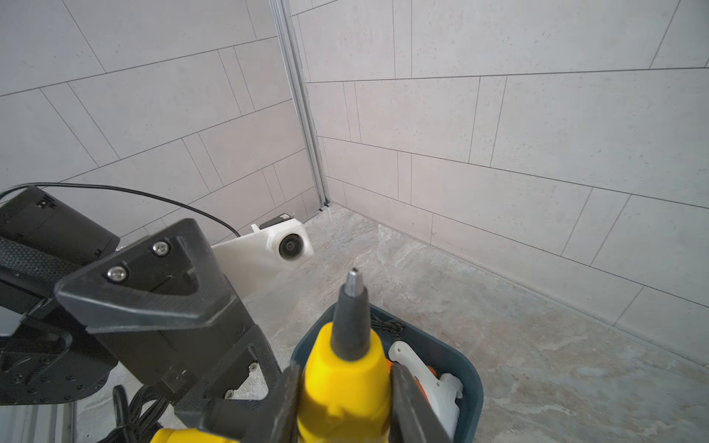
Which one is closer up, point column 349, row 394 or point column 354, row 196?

Point column 349, row 394.

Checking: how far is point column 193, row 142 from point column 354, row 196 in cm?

42.7cm.

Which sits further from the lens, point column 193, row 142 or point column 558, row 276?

Point column 193, row 142.

